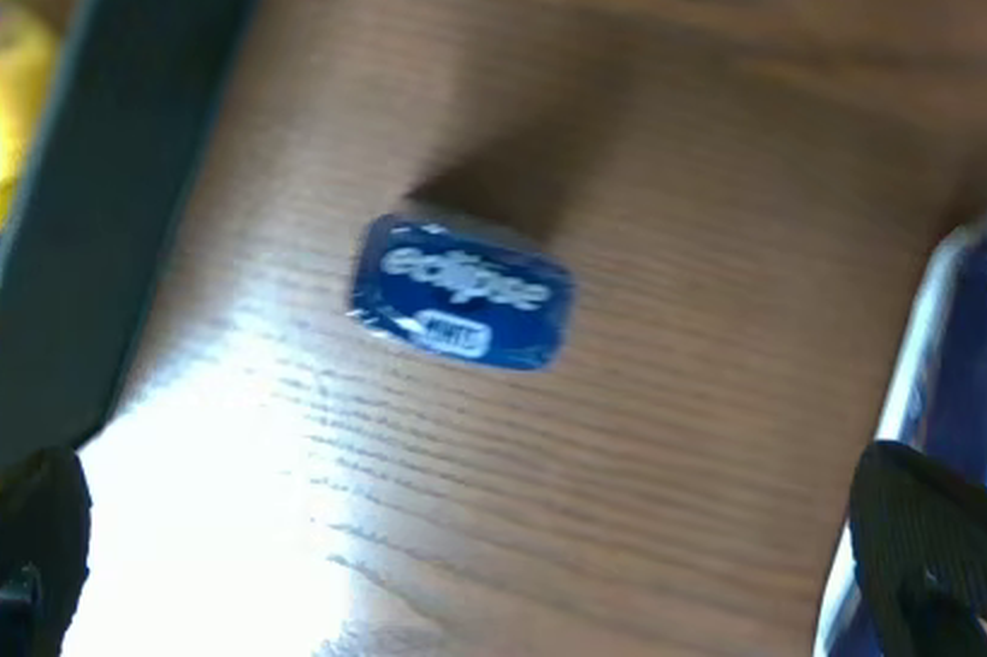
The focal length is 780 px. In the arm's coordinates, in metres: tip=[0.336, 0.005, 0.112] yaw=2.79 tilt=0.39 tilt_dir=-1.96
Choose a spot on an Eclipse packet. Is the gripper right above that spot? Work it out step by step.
Eclipse packet: pixel (461, 294)
Where the gripper would land: (451, 327)
Offset right in the picture ≈ 0.001 m
Offset up in the picture ≈ 0.021 m
Picture right, in the arm's axes = (cos(yaw), sin(yaw)) = (cos(2.79), sin(2.79)) = (-0.939, 0.344)
Picture up, in the arm's axes = (-sin(yaw), cos(yaw)) = (-0.344, -0.939)
Move = offset right × picture right + offset up × picture up = 0.001 × (-0.939, 0.344) + 0.021 × (-0.344, -0.939) = (-0.008, -0.019) m
Goal = tip + move = (0.336, 0.005) + (-0.008, -0.019) = (0.328, -0.014) m
Length of the move = √((-0.008)² + (-0.019)²) = 0.021 m
Lined up (within 0.02 m)? 0.021 ≥ 0.02, so no
